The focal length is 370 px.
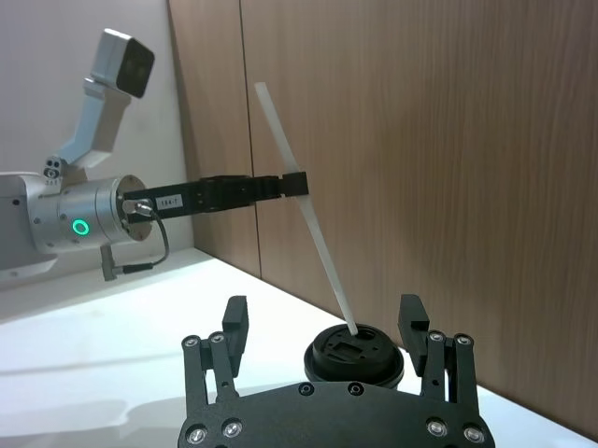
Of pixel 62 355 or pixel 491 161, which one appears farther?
pixel 62 355

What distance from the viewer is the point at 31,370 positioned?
533 millimetres

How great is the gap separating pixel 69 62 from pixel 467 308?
35.17 inches

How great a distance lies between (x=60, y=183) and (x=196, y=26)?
0.63 meters

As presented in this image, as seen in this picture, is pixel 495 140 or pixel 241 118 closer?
pixel 495 140

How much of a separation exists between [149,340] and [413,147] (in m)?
0.49

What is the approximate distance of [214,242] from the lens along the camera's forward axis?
0.96 m

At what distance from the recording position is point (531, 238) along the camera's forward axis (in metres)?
0.36

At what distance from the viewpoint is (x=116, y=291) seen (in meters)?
0.77

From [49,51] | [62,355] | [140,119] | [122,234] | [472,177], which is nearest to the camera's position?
[122,234]

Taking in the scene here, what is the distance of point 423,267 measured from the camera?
0.47 meters

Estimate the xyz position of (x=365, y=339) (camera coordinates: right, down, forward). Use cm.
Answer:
(6.1, 10.9, 34.5)

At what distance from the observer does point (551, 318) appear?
0.36 m

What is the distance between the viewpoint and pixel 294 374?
0.47 metres

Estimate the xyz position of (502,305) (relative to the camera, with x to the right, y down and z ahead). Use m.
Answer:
(0.218, 0.089, 0.396)

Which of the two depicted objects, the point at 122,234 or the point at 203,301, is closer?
the point at 122,234

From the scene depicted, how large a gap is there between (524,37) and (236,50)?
1.669ft

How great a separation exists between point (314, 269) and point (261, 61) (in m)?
0.38

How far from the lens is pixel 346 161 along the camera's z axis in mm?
533

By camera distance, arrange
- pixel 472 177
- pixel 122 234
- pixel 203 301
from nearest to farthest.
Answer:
pixel 122 234
pixel 472 177
pixel 203 301

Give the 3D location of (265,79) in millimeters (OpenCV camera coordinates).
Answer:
(-61, -252, 638)

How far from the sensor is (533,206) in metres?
0.35

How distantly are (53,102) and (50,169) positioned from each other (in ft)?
2.02
